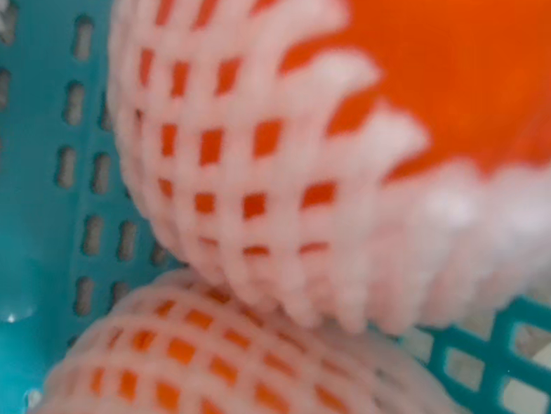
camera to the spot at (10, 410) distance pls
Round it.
11 cm

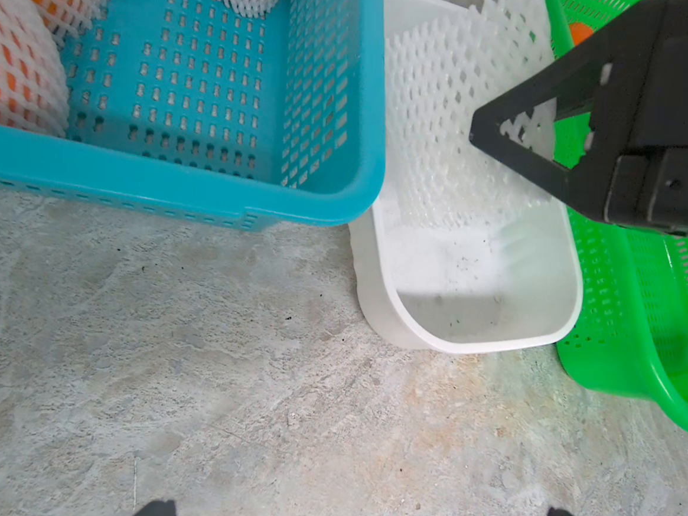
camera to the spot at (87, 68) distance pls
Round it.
26 cm

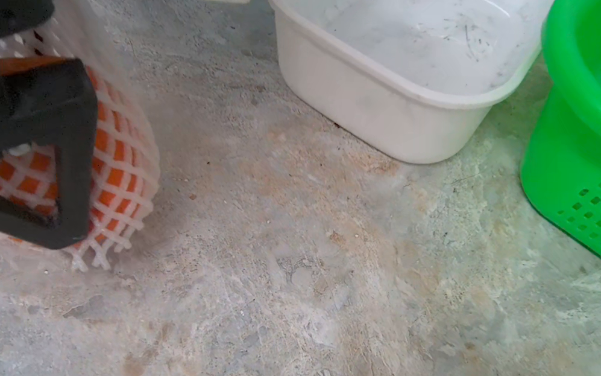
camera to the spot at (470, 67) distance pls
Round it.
32 cm

